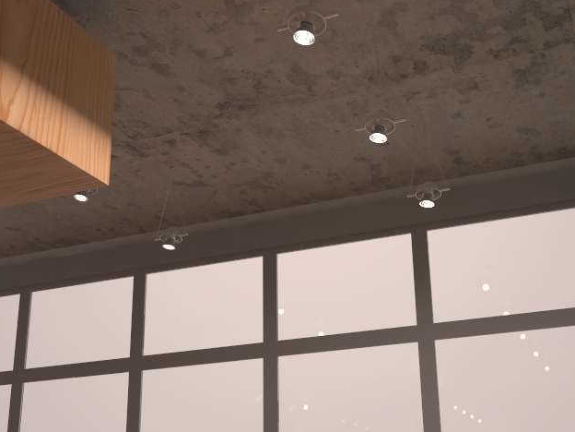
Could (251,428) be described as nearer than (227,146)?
No

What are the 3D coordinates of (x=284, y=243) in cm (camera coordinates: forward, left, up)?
(535, 2, -18)

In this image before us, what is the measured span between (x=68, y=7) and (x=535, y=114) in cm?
240

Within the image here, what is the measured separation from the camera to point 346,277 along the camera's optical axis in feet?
16.8

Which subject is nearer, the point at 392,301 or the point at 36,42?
the point at 36,42

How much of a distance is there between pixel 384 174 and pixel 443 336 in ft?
3.43

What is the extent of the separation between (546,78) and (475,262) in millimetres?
1270

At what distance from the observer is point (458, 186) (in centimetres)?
503

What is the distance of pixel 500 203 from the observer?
484 centimetres

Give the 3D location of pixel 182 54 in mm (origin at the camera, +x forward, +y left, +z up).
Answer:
(3756, 474, 729)

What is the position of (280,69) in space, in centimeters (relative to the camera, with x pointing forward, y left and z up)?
(388, 3, 69)

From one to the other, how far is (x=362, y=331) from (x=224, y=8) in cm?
230

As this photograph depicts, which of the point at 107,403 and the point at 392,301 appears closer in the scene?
the point at 392,301

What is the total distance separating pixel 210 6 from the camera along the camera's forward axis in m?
3.43

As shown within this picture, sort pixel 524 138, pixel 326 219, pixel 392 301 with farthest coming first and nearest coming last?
pixel 326 219, pixel 392 301, pixel 524 138

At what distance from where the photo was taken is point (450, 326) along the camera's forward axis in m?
4.74

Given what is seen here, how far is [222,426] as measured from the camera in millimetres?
5135

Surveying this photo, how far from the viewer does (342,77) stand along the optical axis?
12.9 ft

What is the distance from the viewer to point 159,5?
3413 mm

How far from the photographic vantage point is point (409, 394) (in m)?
4.72

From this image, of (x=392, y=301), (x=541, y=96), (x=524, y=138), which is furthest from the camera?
(x=392, y=301)

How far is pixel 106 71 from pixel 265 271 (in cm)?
235

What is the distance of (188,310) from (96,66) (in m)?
2.60
